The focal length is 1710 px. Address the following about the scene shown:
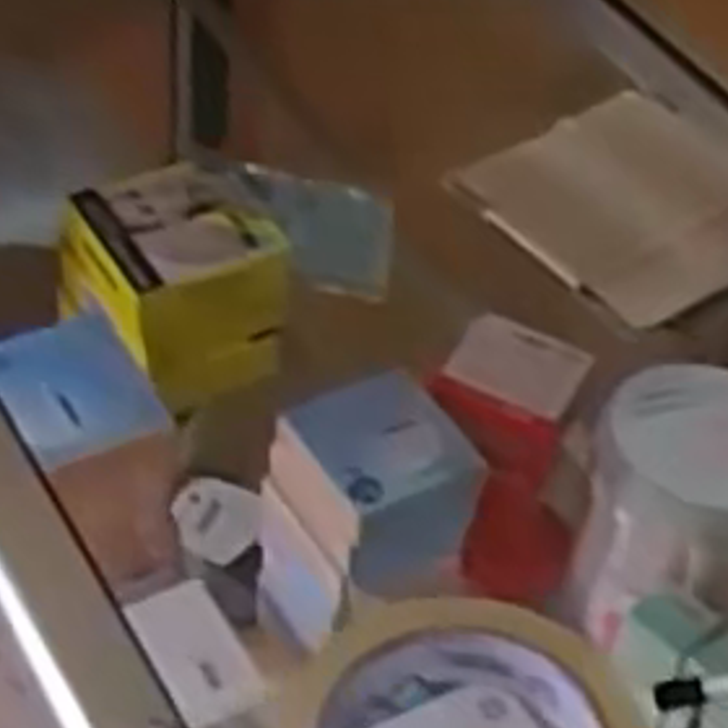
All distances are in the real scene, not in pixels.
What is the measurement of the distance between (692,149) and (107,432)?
0.26 m

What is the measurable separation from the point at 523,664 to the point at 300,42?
0.58 m

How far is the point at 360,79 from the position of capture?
3.208 feet

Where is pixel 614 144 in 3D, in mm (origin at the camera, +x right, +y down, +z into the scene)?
(93, -81, 634)

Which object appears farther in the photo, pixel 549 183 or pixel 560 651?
pixel 549 183

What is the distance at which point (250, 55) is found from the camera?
3.450ft

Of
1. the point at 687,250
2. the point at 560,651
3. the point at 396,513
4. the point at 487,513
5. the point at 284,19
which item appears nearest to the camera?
the point at 560,651

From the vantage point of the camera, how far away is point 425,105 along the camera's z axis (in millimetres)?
956

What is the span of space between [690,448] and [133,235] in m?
0.29

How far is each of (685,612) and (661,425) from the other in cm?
7.8

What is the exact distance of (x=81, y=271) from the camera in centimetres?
85.6

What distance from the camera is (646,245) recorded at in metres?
0.60

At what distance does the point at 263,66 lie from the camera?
1039 mm

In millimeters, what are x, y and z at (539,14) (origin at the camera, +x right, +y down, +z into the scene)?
(85, -170, 831)

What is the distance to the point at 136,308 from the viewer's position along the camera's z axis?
2.722ft

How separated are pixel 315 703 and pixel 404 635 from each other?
3.3 cm

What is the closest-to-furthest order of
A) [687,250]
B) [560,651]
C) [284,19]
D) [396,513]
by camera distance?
[560,651]
[687,250]
[396,513]
[284,19]

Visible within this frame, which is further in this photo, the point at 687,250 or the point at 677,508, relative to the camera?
the point at 677,508

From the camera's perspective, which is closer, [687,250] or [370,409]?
[687,250]

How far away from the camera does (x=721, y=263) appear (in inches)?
23.05

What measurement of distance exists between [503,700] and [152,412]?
0.19 metres

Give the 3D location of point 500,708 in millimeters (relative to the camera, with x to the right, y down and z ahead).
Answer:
(58, 146, 721)

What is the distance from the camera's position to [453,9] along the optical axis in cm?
87.9
